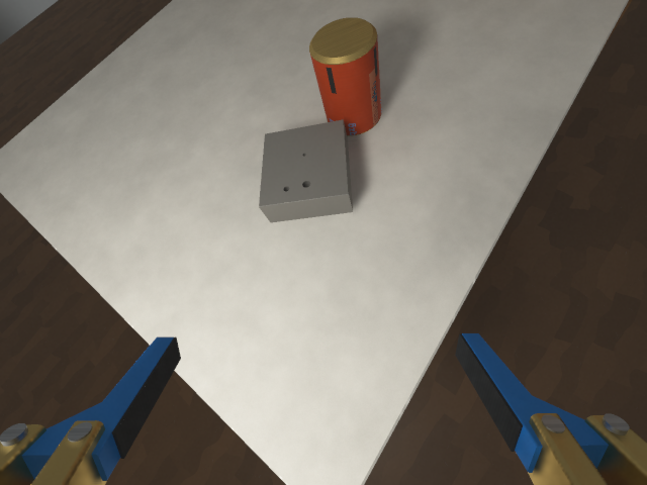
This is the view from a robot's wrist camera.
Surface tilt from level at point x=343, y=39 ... 0 degrees
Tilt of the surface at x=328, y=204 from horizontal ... 90 degrees
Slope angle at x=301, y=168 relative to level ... 0 degrees
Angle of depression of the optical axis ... 62 degrees
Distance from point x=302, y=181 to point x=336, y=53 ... 0.14 meters
